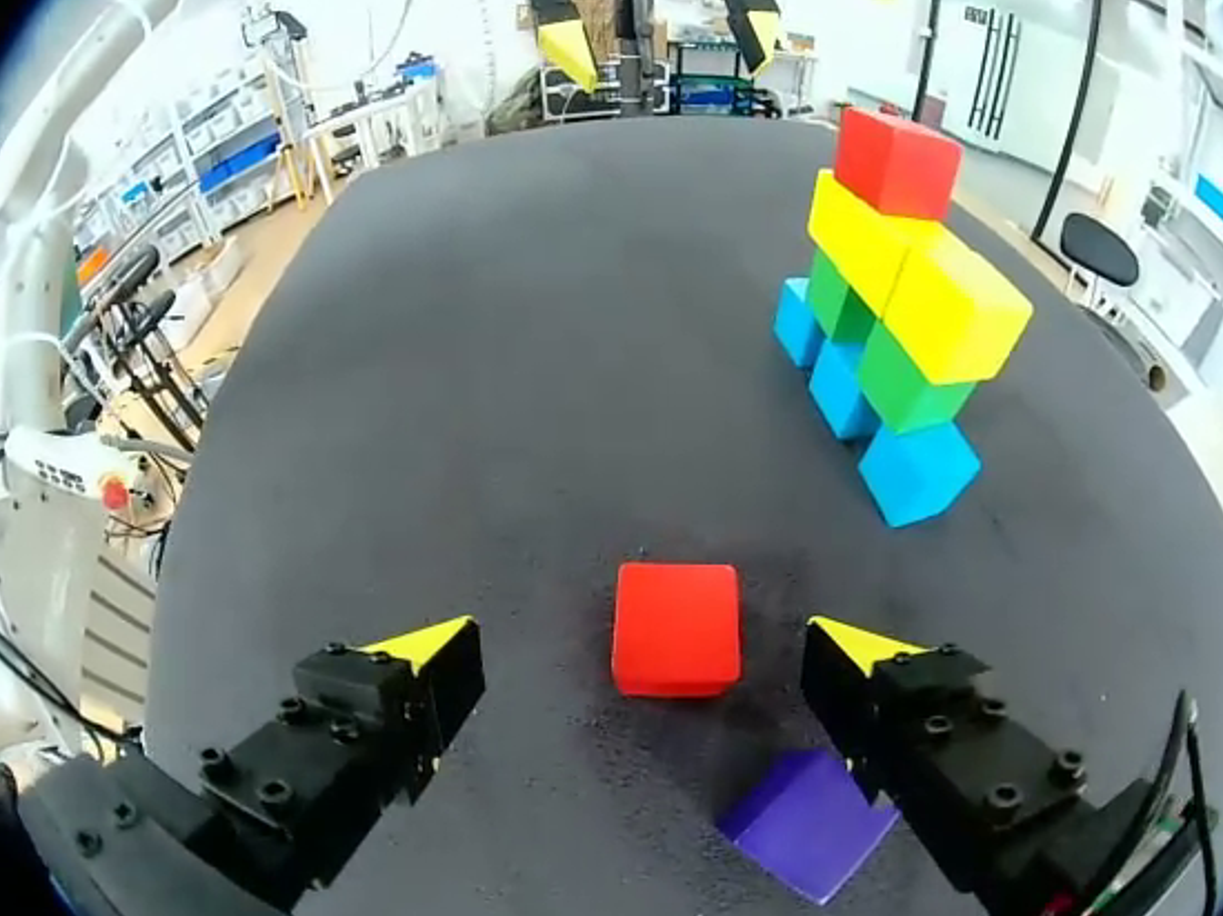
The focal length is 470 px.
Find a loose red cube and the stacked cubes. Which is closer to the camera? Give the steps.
Loose red cube: at (674, 630), depth ≈ 10.4 cm
Stacked cubes: at (890, 321), depth ≈ 12.8 cm
Comparison: 10.4 < 12.8
Closer: loose red cube
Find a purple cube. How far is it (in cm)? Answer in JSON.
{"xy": [806, 825], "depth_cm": 7.5}
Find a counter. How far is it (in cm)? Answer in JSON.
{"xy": [423, 345], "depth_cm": 21.0}
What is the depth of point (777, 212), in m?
0.308
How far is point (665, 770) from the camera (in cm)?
10.9
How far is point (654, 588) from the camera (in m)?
0.110
